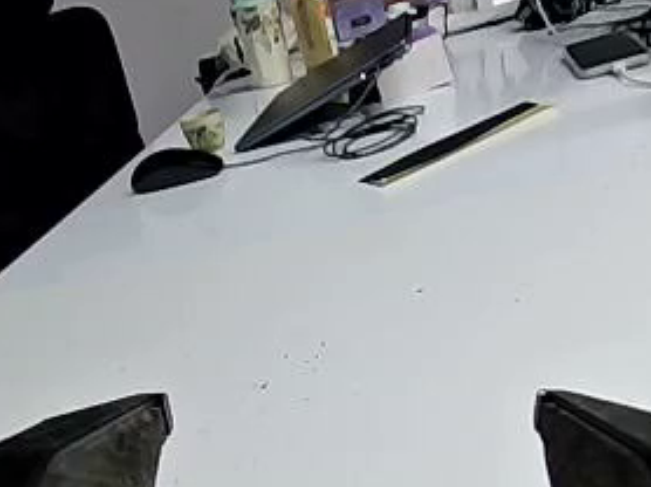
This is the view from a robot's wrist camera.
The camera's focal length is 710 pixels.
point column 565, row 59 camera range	0.985 m
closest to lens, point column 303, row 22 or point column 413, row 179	Point column 413, row 179
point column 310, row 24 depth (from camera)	1.120 m
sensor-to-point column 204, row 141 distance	0.961 m
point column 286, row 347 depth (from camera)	0.407 m
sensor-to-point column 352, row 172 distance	0.733 m
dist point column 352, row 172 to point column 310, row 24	0.462 m
